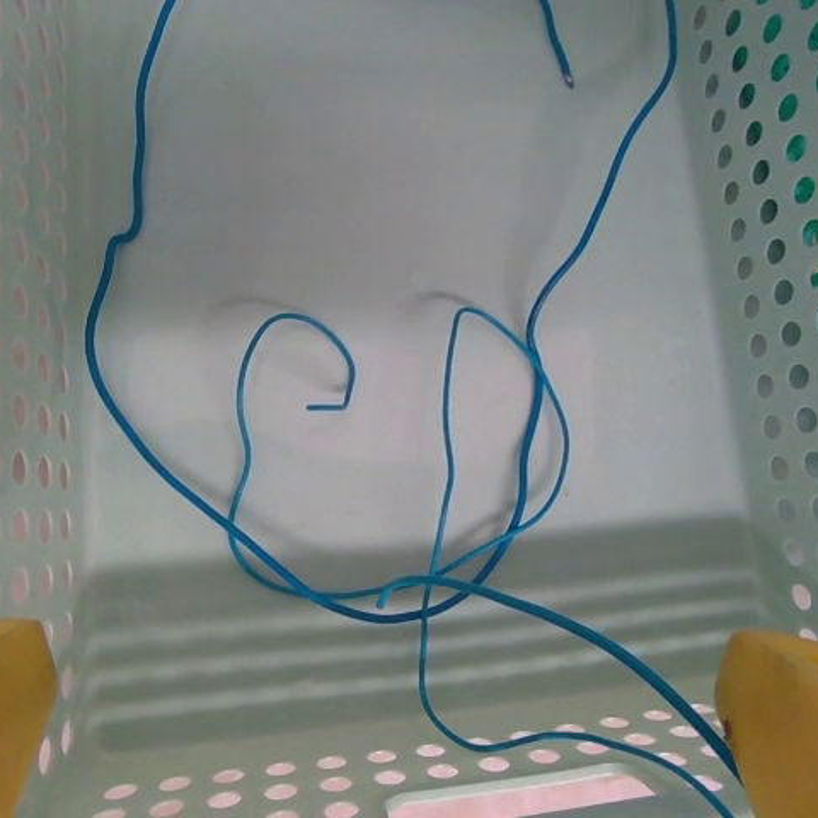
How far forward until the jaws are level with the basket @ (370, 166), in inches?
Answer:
Still 7.7 inches.
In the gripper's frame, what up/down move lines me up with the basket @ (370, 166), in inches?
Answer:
Go 1.8 inches up.
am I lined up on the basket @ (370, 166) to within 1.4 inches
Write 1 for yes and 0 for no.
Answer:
0
